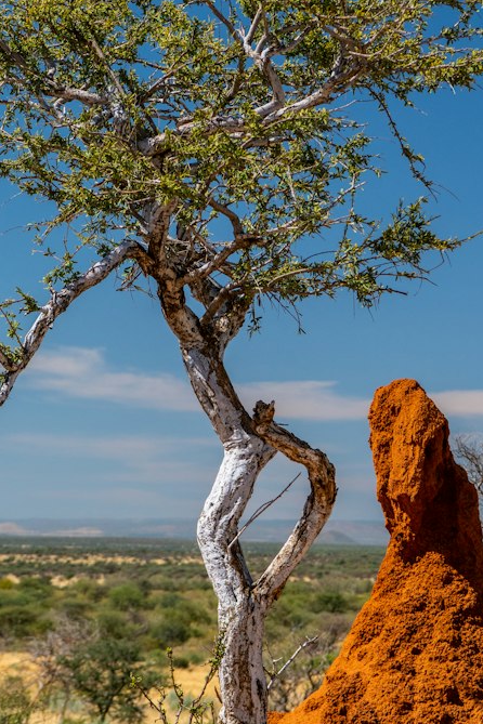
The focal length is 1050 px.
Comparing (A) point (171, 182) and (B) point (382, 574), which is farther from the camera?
(B) point (382, 574)

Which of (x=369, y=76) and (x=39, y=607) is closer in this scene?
(x=369, y=76)

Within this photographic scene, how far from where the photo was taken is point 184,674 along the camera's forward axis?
1169 inches

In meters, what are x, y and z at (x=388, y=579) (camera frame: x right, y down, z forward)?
(1.23, 1.79, 8.87)

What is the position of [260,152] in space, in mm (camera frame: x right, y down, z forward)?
(156, -1722, 8444)

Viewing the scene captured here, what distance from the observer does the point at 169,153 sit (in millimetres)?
8219

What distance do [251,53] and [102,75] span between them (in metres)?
1.35

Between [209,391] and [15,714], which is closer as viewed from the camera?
[209,391]

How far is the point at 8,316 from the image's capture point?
6.90 meters

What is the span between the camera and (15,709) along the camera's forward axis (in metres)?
15.0

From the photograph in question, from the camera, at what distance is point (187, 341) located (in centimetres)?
838

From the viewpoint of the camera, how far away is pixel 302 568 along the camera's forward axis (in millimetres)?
72444

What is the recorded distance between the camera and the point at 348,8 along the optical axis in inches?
304

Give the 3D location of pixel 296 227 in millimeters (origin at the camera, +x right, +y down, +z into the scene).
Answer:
(422, -1038, 7969)

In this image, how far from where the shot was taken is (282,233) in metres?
8.05

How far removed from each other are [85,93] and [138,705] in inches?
642

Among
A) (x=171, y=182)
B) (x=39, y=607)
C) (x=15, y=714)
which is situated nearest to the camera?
(x=171, y=182)

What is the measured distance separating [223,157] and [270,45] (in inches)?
62.5

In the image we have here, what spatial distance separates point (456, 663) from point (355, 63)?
4.73 metres

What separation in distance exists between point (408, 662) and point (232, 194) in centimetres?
390

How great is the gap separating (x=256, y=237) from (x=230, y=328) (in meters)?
0.88

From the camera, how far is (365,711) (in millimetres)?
8216

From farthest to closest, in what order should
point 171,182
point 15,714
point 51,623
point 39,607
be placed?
point 39,607 → point 51,623 → point 15,714 → point 171,182
